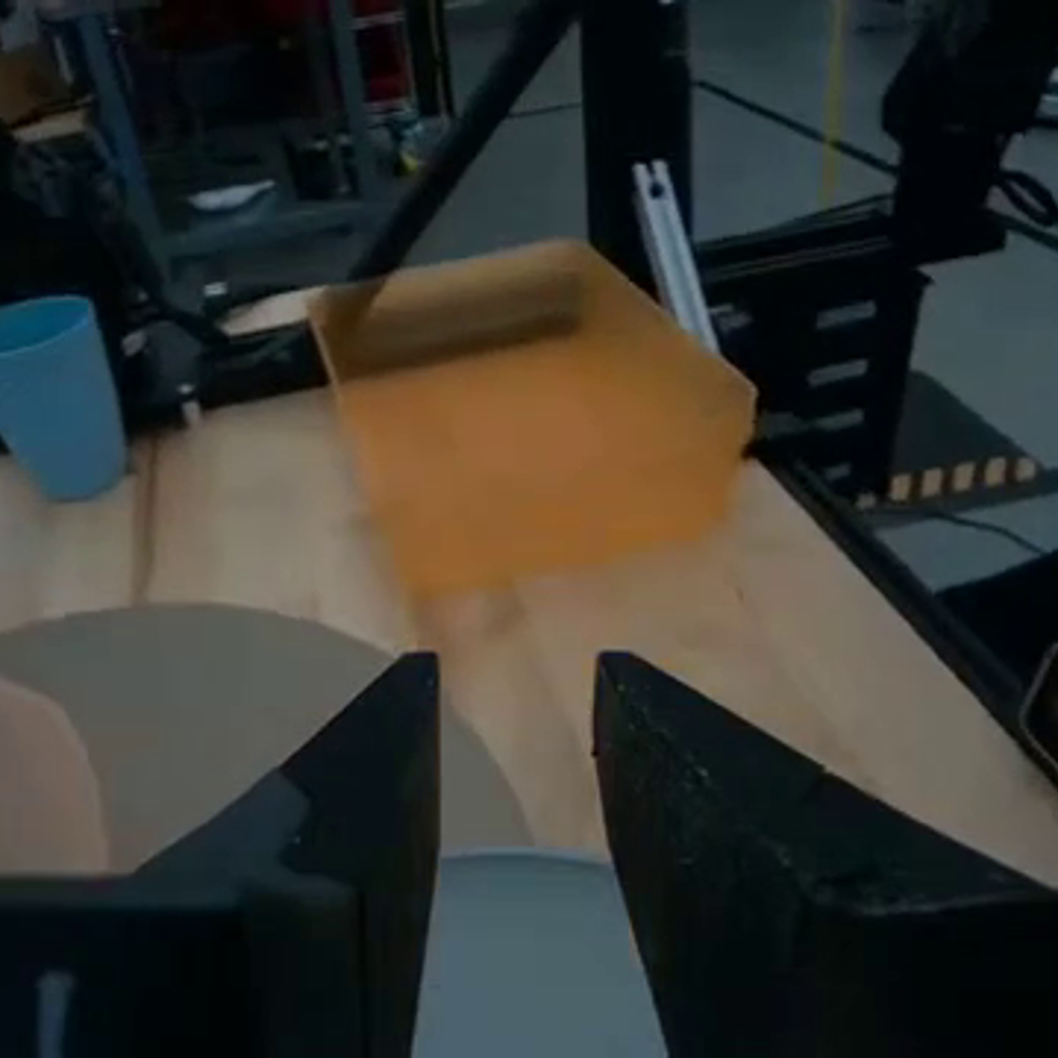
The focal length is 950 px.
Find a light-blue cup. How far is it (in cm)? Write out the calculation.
Location: (33, 351)
Edges: (9, 307), (112, 482)
Size in pixels = √((112 - 9)² + (482 - 307)²) = 203 px
Actual size ≈ 12.1 cm
Depth = focal length × actual size / size in pixels = 950 × 12.1 / 203 = 56.6 cm
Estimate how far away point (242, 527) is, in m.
0.529
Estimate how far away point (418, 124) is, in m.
3.795
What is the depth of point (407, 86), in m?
3.669
